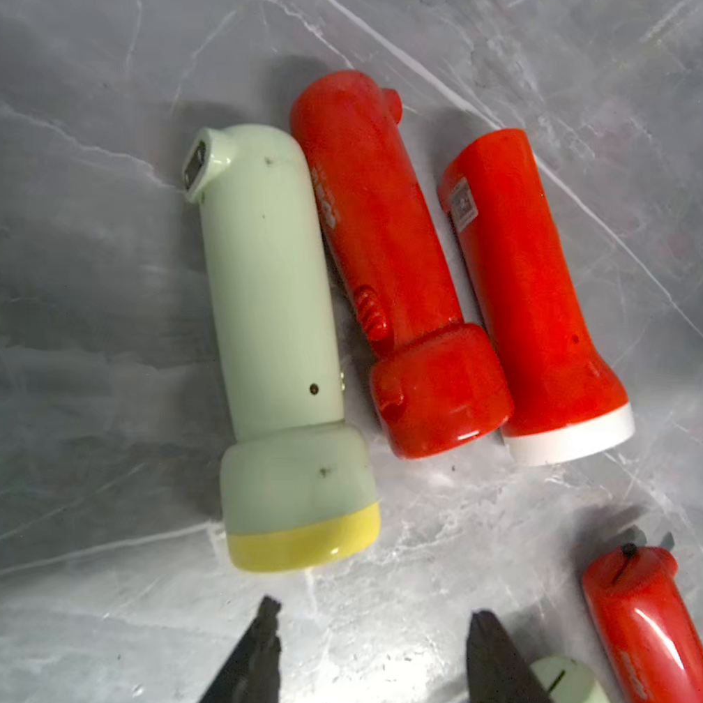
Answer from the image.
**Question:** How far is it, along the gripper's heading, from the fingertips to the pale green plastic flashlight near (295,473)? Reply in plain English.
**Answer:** To be level with the pale green plastic flashlight near (295,473), the gripper must still advance 3.6 cm.

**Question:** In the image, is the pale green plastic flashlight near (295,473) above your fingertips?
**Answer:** Yes.

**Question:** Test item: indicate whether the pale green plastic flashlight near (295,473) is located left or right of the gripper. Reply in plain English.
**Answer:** To bring the tool in line with the pale green plastic flashlight near (295,473), nudge it left.

